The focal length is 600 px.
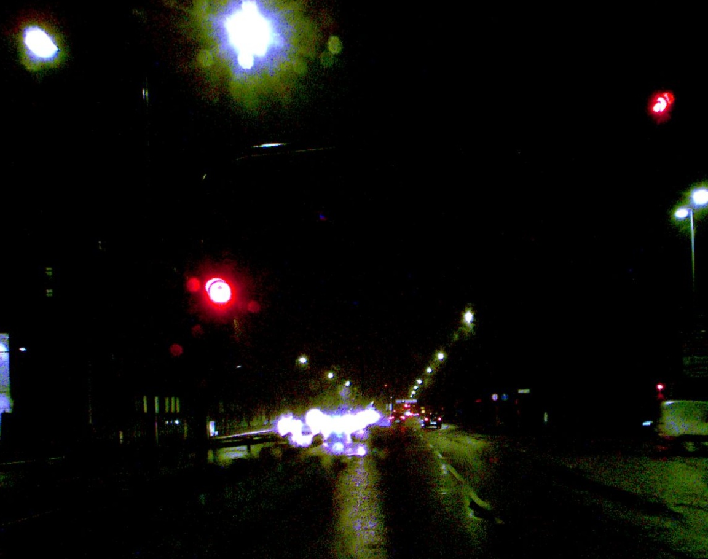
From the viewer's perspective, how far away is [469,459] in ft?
59.2

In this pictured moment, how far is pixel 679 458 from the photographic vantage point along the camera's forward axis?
16.1 m

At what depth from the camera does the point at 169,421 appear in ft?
202

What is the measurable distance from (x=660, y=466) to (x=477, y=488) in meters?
6.41

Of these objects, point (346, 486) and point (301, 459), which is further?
point (301, 459)

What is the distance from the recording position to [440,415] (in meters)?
55.5

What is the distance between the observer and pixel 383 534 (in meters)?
7.14

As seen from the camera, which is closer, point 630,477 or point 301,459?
point 630,477

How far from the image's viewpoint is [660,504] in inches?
346

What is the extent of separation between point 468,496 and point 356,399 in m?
32.0

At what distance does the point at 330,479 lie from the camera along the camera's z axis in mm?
13601

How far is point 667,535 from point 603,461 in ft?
34.4

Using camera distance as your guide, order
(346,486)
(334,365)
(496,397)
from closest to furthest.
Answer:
(346,486), (334,365), (496,397)

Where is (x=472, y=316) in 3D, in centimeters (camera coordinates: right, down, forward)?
(1177, 348, 5868)

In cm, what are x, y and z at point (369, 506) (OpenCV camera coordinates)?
(25, 368, 946)

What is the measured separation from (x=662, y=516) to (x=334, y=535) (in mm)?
4735

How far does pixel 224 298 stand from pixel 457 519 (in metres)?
4.70

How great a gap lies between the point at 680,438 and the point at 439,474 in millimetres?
9414

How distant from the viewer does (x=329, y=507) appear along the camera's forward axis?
9.45 metres

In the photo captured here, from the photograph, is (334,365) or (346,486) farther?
(334,365)

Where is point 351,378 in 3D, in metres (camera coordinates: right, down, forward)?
(-0.12, 6.78, 41.74)

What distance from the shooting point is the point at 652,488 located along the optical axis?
1072cm

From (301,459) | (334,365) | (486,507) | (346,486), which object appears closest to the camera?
(486,507)
